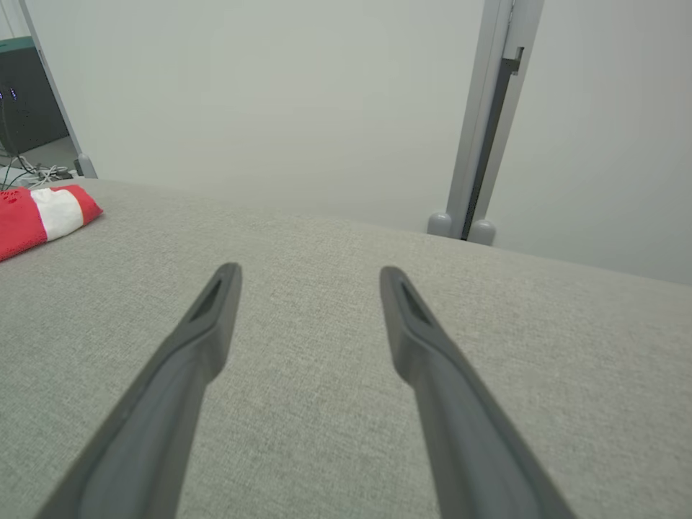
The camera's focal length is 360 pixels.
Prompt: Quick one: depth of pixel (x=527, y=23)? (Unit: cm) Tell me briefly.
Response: Estimated at 44.8 centimeters.

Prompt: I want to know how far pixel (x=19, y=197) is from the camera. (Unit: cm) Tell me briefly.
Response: Maybe 35.0 centimeters.

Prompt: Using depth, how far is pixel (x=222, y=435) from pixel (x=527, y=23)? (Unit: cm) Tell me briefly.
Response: It's about 55.5 centimeters.

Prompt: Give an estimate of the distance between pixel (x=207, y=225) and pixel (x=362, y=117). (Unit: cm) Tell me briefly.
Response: My estimate is 34.7 centimeters.

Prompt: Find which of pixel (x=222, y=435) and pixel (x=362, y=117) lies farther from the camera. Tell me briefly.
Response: Pixel (x=362, y=117) sits farther back.

